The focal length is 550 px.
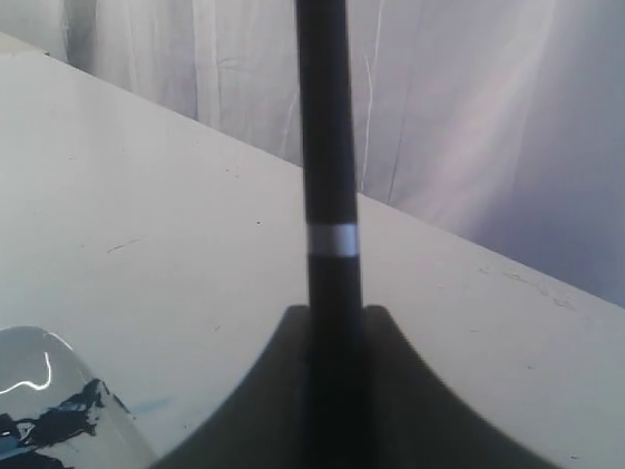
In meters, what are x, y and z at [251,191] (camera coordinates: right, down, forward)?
(-0.070, -0.050, 0.627)

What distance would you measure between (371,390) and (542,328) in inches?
16.04

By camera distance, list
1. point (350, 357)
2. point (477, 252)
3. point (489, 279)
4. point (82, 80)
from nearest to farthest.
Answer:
point (350, 357)
point (489, 279)
point (477, 252)
point (82, 80)

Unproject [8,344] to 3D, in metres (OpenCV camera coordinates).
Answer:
(-0.200, 0.072, 0.376)

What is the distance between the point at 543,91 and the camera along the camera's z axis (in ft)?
1.761

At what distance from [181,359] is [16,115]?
0.549 m

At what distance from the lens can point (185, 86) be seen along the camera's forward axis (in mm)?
962

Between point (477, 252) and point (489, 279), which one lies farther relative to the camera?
point (477, 252)

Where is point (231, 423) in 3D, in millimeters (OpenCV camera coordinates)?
(-11, 26, 79)

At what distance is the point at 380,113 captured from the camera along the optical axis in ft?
2.278

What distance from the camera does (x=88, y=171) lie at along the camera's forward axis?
24.94 inches

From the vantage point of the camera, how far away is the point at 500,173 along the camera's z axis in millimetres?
595

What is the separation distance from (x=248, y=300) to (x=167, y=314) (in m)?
0.064

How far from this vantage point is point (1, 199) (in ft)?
1.841

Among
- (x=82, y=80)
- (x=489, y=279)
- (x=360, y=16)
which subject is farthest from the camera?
(x=82, y=80)

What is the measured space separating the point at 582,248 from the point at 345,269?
533 mm

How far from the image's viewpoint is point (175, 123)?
0.792 meters

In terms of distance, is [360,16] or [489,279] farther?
[360,16]

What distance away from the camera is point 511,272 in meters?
0.529

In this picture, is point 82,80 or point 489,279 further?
point 82,80

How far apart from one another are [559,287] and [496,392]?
6.74 inches

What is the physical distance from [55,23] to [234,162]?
792 millimetres

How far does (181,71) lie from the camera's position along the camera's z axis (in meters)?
0.957
